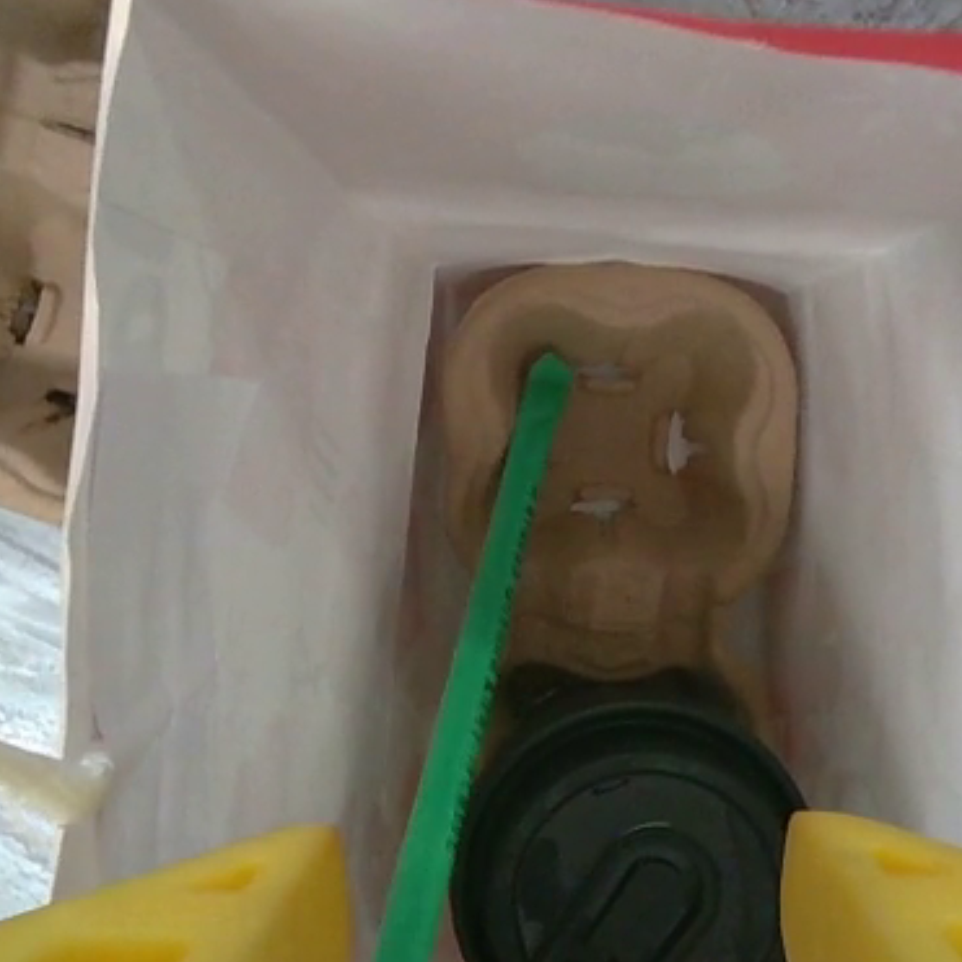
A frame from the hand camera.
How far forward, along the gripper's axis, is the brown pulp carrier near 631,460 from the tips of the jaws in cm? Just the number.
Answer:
24.4
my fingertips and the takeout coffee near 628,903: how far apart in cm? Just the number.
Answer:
14.9
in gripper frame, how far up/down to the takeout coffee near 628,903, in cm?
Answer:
down 11.2
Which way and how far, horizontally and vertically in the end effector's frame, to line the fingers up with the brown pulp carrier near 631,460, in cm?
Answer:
right 2.5, down 6.6
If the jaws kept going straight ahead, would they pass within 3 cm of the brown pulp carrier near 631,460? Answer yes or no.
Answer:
no
